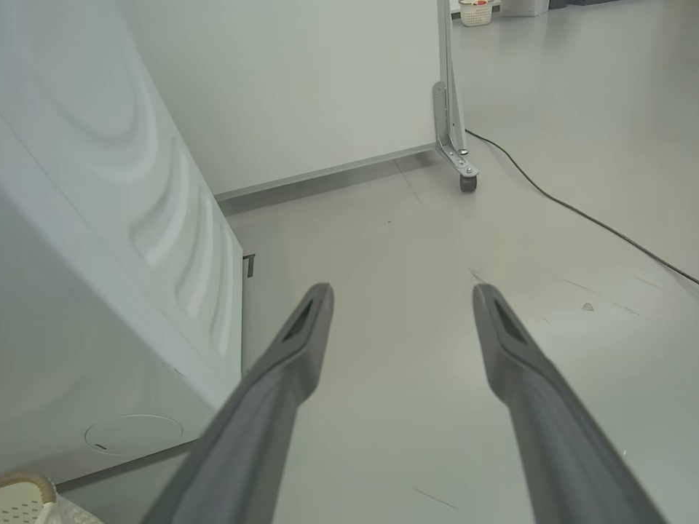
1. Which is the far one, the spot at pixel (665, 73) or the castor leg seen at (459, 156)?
The spot at pixel (665, 73).
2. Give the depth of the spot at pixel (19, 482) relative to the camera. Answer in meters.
Its depth is about 0.402 meters.
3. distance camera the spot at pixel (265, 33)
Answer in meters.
0.803 meters.
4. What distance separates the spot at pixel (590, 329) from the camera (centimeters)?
Around 55.5 centimeters.
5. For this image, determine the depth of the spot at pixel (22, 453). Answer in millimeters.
The camera is 449 millimeters from the spot at pixel (22, 453).
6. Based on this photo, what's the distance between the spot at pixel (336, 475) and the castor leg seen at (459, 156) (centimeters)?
Close to 83.0 centimeters.
